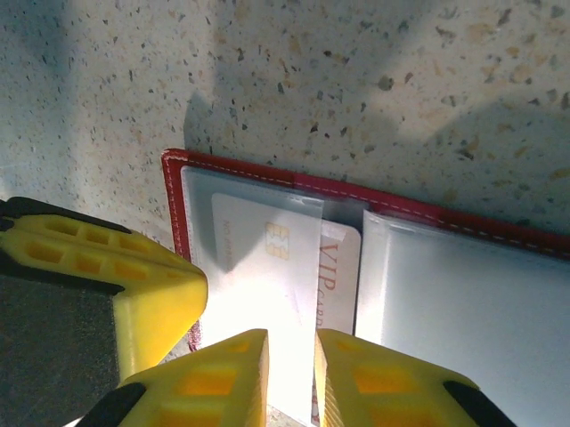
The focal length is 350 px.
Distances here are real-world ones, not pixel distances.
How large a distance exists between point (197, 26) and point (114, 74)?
0.055 metres

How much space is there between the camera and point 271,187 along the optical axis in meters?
0.110

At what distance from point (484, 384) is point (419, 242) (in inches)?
1.58

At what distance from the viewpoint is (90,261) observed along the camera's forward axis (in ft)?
0.343

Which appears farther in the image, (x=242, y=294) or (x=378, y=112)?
(x=242, y=294)

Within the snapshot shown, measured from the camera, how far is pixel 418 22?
0.243ft

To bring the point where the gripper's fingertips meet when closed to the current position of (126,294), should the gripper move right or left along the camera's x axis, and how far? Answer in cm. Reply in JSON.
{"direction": "left", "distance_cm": 4.5}

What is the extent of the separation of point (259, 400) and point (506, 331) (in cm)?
5.9

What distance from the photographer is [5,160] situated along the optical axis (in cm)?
26.0

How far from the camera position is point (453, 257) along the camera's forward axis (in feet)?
0.270

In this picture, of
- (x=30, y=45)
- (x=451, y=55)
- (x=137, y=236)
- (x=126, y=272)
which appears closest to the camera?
(x=451, y=55)

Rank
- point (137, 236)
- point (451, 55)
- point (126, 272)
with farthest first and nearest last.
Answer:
point (137, 236)
point (126, 272)
point (451, 55)

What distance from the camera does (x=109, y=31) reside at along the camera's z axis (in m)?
0.135

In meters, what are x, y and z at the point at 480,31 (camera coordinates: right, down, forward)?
(0.038, -0.037, 0.068)

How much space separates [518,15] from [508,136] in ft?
0.073

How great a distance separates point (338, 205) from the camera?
0.098 m

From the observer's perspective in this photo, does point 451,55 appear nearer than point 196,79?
Yes

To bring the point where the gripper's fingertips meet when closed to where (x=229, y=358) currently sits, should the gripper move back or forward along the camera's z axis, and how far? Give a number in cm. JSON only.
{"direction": "back", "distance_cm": 2.0}

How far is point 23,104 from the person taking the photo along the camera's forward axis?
206 millimetres

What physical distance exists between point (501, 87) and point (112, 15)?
0.136 metres

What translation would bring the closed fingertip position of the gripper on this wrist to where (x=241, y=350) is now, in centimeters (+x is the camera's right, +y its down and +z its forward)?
(-1.1, -0.5, -1.6)

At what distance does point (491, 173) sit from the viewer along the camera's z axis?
76mm

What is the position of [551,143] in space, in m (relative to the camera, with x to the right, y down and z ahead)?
(0.052, -0.015, 0.068)

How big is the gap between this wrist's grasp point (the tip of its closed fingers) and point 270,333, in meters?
0.042

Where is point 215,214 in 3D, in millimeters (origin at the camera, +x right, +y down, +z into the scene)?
(-26, -1, 128)

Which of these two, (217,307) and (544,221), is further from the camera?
(217,307)

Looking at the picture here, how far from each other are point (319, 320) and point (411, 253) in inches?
1.69
